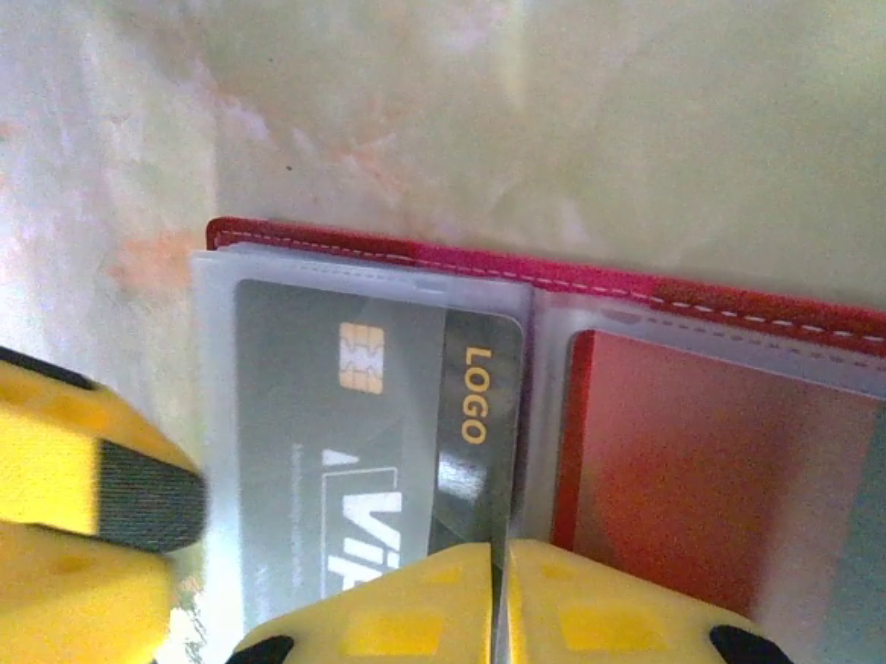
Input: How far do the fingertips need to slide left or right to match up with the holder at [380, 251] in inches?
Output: 0.9 in left
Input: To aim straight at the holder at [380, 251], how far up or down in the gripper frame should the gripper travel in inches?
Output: 1.6 in up
